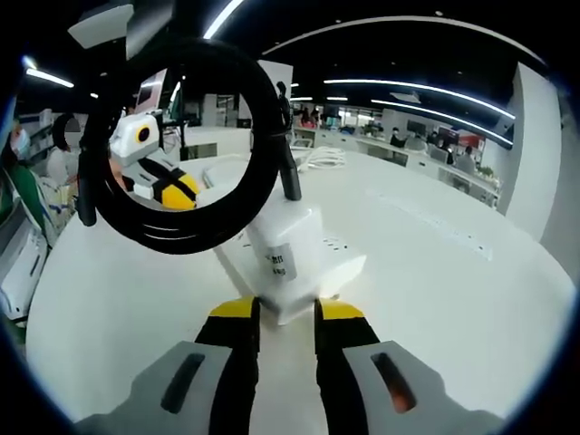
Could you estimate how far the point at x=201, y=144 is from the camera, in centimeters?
177.0 cm or so.

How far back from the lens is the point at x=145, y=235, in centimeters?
Estimated at 7.4 cm.

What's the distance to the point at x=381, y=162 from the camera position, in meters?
I'd say 0.767 m.

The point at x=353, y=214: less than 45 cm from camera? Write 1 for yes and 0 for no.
1

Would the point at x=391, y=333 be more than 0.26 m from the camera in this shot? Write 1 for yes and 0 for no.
0

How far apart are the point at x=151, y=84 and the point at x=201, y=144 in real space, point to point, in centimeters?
Best guess: 132.4 cm.

